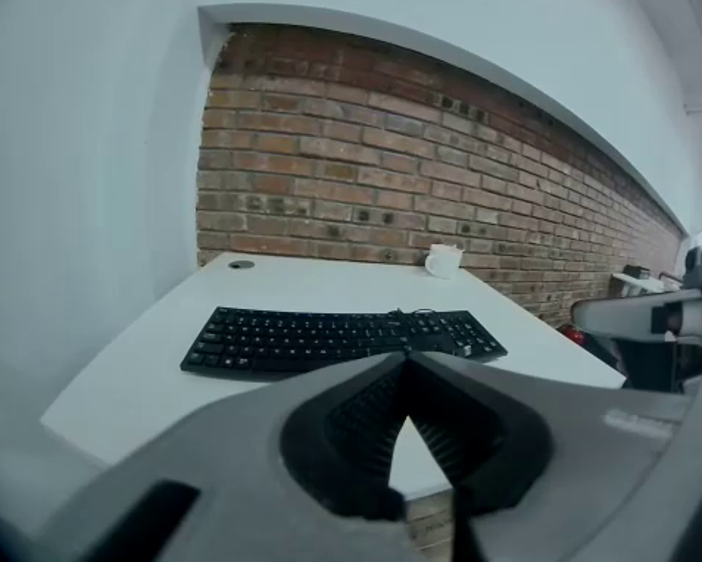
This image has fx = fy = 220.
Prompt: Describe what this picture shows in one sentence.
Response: A gripper is held over a white desk with a black keyboard and a white mug on it, beside a brick wall.

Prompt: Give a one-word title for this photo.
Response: Workspace

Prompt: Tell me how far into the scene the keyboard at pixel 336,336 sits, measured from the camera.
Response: 31.1 centimetres

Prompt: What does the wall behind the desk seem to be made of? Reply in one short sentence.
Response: It seems to be made of bricks.

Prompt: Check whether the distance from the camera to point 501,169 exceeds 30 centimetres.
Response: yes

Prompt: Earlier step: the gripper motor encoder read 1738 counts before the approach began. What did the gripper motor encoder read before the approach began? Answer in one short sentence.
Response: The encoder read 1738 counts.

